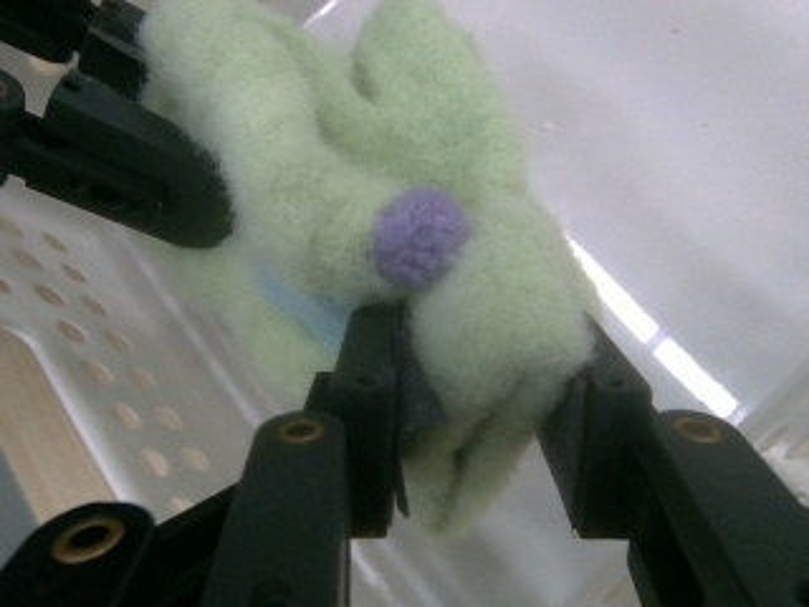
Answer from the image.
> i need the depth for the toy
In inches, please. Roughly is fine.
3
> Does the small purple woolly knob stretch wider than 1.4 in? Answer yes or no.
no
